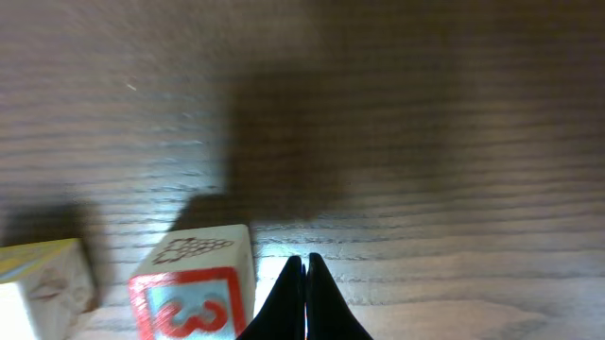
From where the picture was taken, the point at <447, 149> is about 4.4 in away.
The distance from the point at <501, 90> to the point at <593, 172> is 2.0 in.
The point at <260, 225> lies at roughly 4.5 in from the camera.
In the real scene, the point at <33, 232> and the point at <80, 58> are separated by 2.5 in, point to point.
